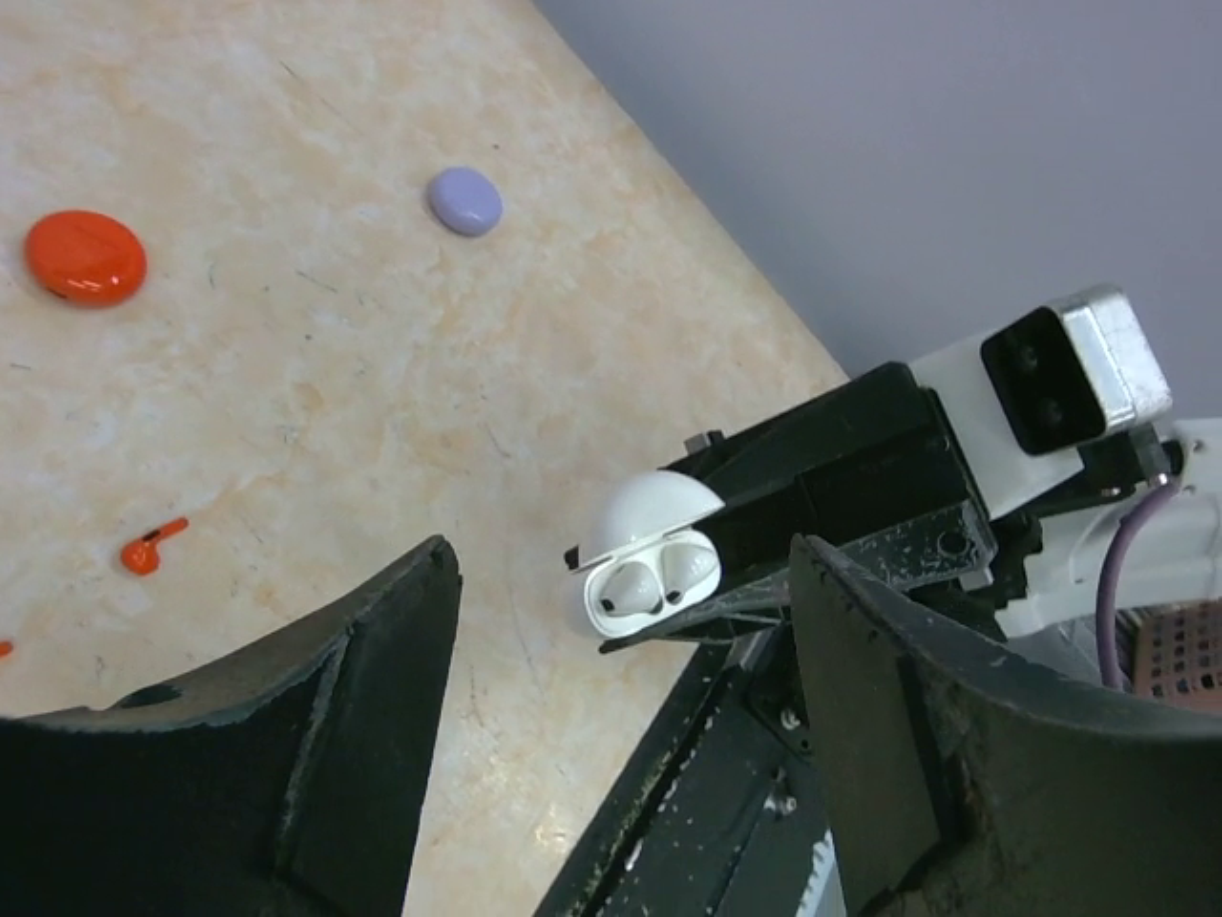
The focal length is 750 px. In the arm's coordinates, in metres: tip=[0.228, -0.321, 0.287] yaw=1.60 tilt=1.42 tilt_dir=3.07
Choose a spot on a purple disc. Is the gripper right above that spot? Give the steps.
Purple disc: at (464, 199)
Spot straight below the gripper: (333, 745)
Gap right in the picture ≈ 0.014 m
Gap up in the picture ≈ 0.348 m
Picture right, in the arm's axes = (cos(yaw), sin(yaw)) = (cos(1.60), sin(1.60)) = (-0.029, 1.000)
Picture up, in the arm's axes = (-sin(yaw), cos(yaw)) = (-1.000, -0.029)
Move = gap right × picture right + gap up × picture up = 0.014 × (-0.029, 1.000) + 0.348 × (-1.000, -0.029) = (-0.348, 0.004) m
Target = tip + move = (0.228, -0.321) + (-0.348, 0.004) = (-0.120, -0.317) m
Length of the move = √((-0.348)² + 0.004²) = 0.348 m
Lined up (within 0.02 m)? 0.348 ≥ 0.02, so no
